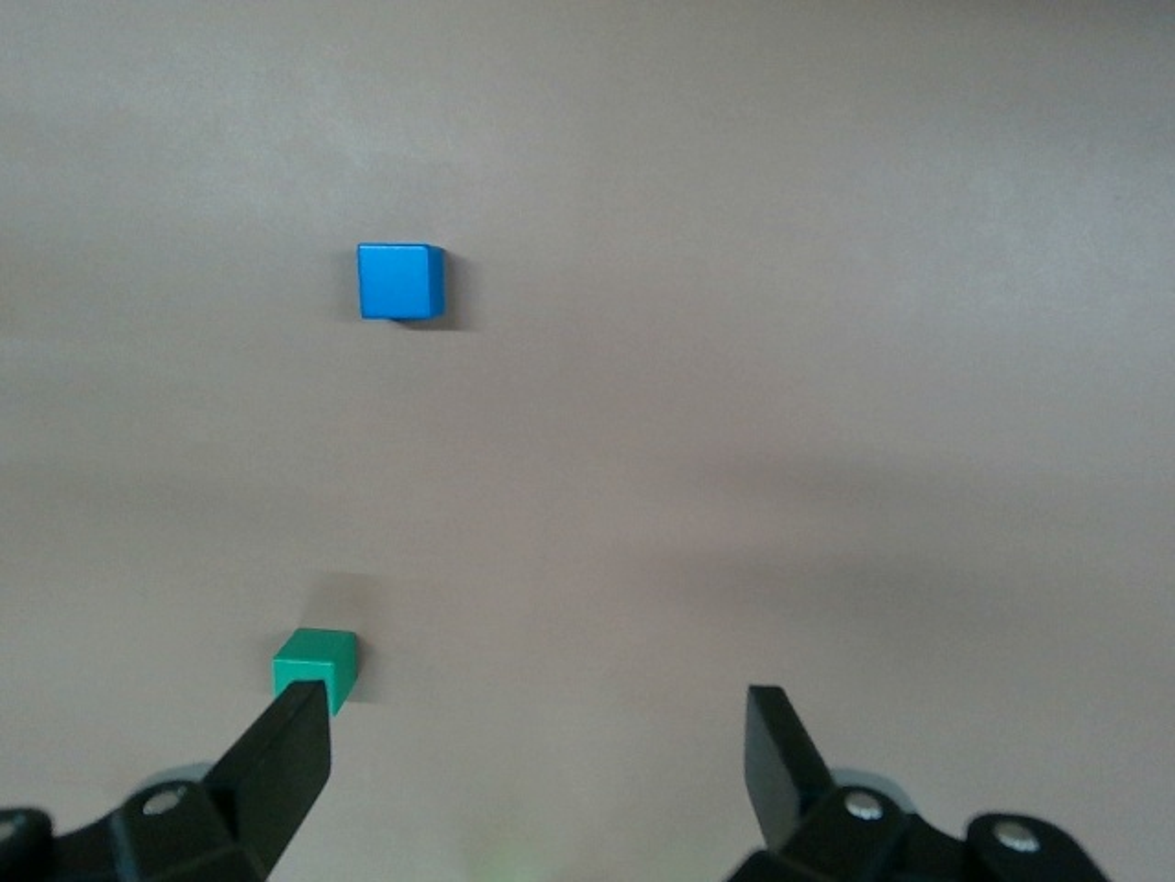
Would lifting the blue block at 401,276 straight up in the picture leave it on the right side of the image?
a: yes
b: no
b
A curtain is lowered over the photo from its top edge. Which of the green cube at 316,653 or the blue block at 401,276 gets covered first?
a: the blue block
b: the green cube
a
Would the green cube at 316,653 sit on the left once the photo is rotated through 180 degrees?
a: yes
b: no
b
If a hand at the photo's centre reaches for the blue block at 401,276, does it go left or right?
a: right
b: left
b
